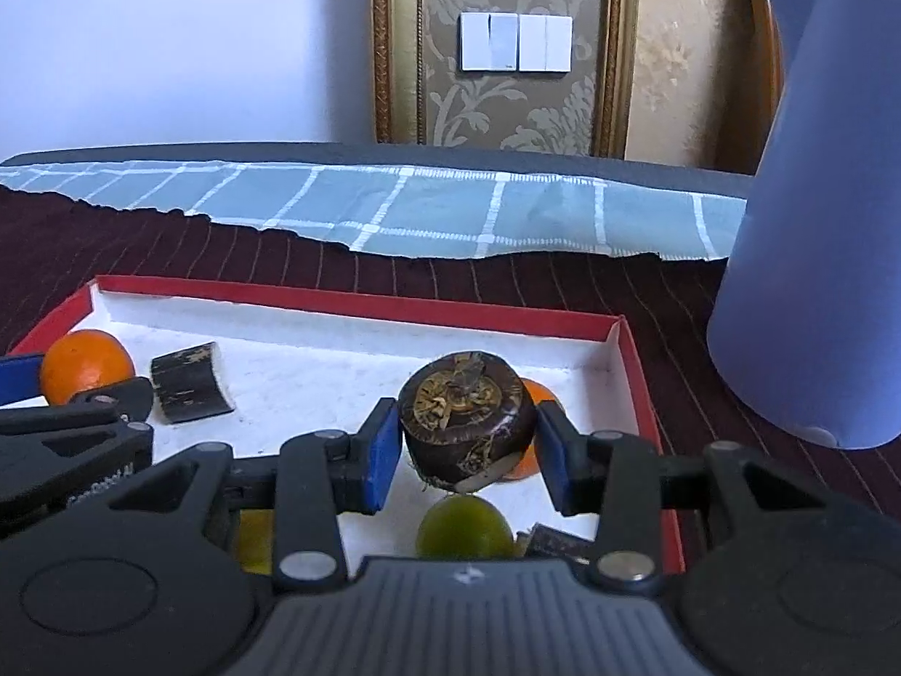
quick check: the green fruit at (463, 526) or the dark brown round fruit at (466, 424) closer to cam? dark brown round fruit
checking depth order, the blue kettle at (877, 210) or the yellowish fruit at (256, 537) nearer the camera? yellowish fruit
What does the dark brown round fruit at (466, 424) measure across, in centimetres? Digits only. 3.4
